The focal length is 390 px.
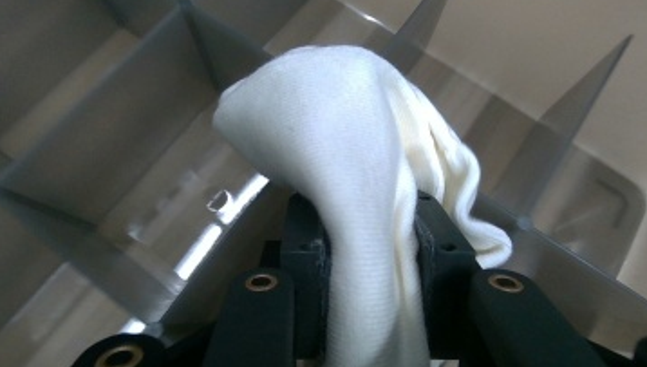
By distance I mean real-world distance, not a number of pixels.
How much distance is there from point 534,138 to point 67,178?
0.165m

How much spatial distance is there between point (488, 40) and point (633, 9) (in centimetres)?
4.7

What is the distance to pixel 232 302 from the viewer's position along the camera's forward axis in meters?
0.064

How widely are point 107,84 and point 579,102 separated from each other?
0.481ft

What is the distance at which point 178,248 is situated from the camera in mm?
148

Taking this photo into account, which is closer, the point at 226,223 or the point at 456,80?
the point at 226,223

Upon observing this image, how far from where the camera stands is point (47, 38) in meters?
0.156

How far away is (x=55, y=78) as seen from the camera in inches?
6.56

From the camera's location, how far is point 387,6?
17.2 centimetres

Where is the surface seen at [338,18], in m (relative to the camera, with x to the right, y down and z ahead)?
(0.007, -0.075, 0.181)

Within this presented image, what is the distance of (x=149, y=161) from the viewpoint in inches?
6.12

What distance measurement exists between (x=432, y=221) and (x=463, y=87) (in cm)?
10.3

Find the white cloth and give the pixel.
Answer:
(340, 129)

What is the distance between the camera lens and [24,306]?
14.0 cm

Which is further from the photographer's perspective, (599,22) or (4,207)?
(599,22)

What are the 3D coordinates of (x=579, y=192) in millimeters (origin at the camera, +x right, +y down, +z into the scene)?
(103, 4, 156)

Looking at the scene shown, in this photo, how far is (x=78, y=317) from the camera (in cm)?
14.0

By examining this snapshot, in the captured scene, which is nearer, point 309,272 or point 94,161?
point 309,272
